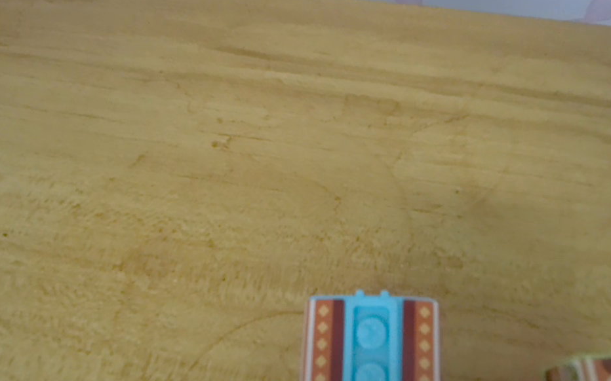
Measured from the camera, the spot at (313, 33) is 6.2 in away.
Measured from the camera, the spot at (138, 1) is 6.8 in away.
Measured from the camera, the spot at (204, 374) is 4.3 in away.
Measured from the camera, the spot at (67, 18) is 6.8 in away.
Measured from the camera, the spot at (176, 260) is 4.9 in away.
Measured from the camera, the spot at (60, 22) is 6.7 in away.
